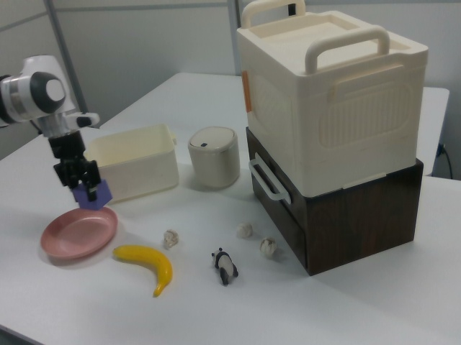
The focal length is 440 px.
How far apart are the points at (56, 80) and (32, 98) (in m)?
0.08
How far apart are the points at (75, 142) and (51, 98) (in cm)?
14.2
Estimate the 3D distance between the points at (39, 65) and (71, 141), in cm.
18.2
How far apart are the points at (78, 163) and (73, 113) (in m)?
0.12
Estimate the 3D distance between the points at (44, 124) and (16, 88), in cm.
13.0
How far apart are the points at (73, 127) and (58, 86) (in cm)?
10.6
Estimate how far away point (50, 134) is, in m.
1.00
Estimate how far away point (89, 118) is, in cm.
101.7
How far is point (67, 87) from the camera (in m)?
1.01
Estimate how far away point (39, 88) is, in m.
0.89
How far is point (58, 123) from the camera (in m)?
1.00
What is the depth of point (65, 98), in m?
1.01
